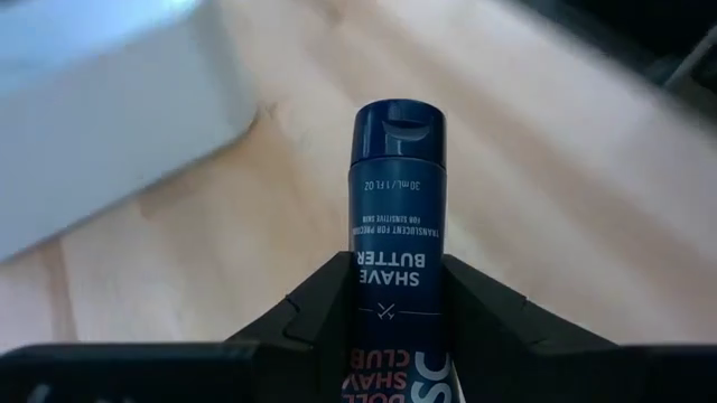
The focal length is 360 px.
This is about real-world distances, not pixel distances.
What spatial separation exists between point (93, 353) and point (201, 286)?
0.148 m

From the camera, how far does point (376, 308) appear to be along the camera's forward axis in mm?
87

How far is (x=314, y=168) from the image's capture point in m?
0.200

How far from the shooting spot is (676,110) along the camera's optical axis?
193 mm

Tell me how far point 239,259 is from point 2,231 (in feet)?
0.375

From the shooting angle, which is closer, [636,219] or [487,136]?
[636,219]

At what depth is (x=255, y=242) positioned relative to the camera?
0.595 ft

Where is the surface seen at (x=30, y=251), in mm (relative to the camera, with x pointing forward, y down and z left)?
(192, 25, 177)

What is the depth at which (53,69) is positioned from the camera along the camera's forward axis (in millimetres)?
135

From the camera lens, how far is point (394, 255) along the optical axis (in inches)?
3.53

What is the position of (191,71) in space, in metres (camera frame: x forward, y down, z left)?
(0.165, -0.061, 0.078)

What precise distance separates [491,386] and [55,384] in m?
0.069

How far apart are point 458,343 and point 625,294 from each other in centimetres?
10.6

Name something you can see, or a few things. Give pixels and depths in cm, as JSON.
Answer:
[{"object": "small dark blue tube", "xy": [398, 190], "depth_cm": 9.4}]

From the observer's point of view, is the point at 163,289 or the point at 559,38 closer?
the point at 163,289

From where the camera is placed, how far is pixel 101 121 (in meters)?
0.160

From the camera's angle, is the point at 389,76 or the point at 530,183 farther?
the point at 389,76

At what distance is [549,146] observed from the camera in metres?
0.191
